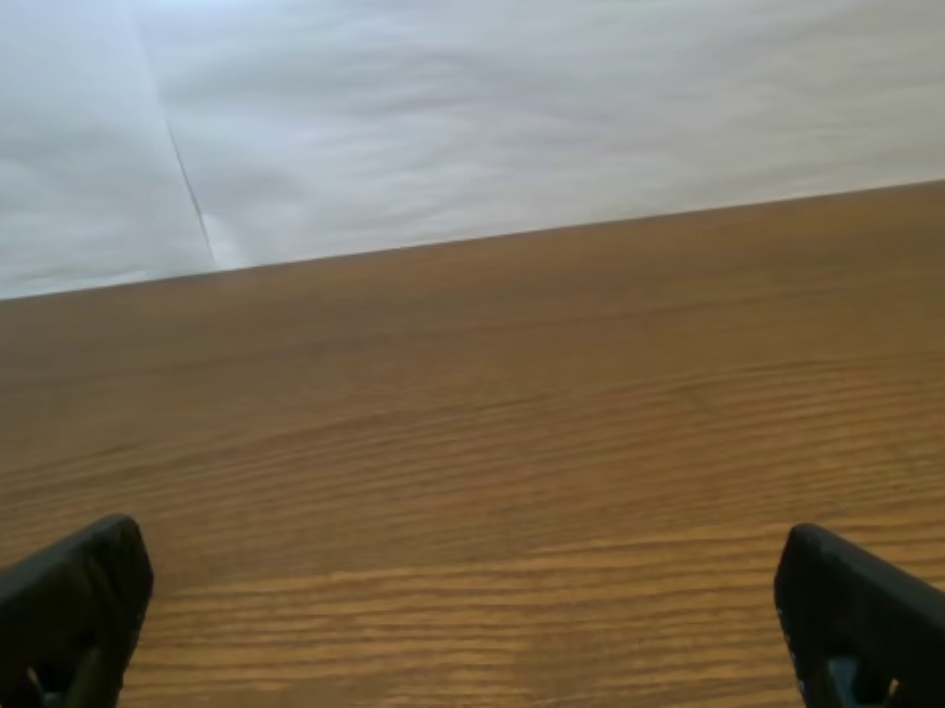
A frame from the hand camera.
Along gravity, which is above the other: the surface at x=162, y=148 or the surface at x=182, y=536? It's the surface at x=162, y=148.
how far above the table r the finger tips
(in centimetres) I'd estimate 17.0 cm.
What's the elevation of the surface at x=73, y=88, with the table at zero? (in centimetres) It's 18.1 cm up.
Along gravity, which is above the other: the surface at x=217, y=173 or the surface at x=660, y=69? The surface at x=660, y=69 is higher.
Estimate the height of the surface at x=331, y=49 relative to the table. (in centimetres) It's 18.3 cm up.
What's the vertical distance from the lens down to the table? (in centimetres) The camera is at 24.9 cm.
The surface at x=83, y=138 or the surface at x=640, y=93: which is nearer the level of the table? It's the surface at x=640, y=93.
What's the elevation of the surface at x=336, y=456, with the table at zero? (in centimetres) Its height is 0.0 cm.
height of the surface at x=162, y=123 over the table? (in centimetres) It's 14.3 cm up.
